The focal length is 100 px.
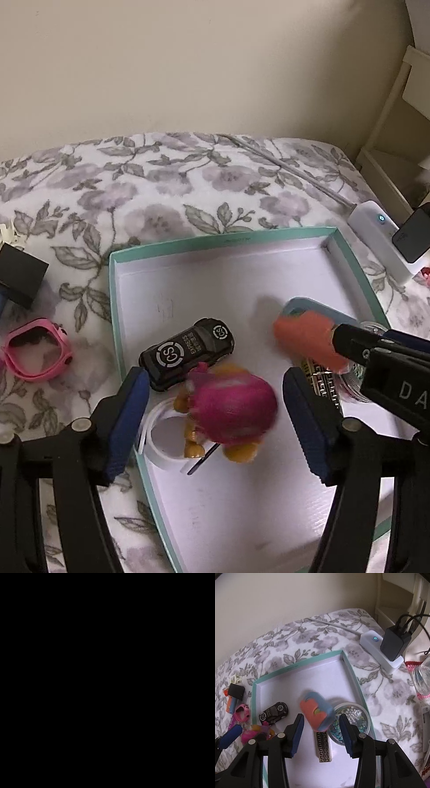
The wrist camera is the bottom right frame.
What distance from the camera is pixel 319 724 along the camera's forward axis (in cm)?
12.6

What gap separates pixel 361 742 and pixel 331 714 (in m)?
0.07

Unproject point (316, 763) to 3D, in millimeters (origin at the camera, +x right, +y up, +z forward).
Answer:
(-10, -150, 140)

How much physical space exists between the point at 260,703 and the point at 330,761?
0.672 ft

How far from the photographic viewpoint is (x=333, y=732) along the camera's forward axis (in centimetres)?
13.8

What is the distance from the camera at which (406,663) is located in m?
0.20

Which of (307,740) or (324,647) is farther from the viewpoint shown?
(324,647)

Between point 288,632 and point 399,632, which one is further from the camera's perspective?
point 288,632

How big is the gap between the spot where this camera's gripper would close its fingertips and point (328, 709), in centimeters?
1.5

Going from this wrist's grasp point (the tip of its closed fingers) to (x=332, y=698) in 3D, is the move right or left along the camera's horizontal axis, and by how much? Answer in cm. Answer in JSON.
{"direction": "right", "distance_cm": 2.0}

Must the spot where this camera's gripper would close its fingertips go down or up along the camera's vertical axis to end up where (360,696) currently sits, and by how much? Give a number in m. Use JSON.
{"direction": "up", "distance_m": 0.022}

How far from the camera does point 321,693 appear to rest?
0.20 meters

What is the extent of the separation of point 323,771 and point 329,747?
59 mm

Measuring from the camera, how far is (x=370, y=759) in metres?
0.05

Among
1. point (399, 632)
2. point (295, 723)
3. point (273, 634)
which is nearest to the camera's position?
point (295, 723)

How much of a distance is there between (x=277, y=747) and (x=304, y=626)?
35.1cm

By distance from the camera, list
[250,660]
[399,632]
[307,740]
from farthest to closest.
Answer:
[250,660] → [307,740] → [399,632]

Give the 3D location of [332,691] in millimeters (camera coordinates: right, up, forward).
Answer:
(20, -22, 196)

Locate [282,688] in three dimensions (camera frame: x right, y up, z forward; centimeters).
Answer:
(-9.2, -1.7, 22.1)

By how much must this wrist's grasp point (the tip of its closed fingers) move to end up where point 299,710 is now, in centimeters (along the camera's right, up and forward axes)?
(-4.4, -1.2, 6.6)

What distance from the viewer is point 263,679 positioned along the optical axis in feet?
0.72

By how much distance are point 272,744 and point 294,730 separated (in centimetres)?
2.6

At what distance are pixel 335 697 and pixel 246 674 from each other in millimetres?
299

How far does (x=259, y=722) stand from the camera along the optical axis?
0.606 feet

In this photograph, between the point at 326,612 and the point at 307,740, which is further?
the point at 326,612

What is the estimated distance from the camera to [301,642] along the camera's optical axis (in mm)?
277

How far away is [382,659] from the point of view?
192 millimetres
